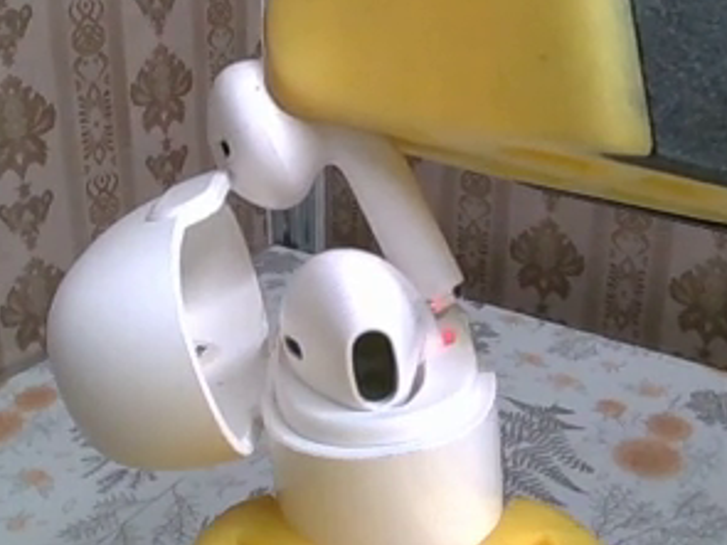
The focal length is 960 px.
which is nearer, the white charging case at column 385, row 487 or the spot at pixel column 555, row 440 the white charging case at column 385, row 487
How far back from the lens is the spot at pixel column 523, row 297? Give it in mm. roughly 839mm
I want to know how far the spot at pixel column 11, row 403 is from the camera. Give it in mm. roughly 642mm
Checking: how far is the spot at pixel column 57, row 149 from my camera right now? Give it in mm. roughly 707mm
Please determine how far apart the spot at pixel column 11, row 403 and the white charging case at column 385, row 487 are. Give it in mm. roughly 606mm
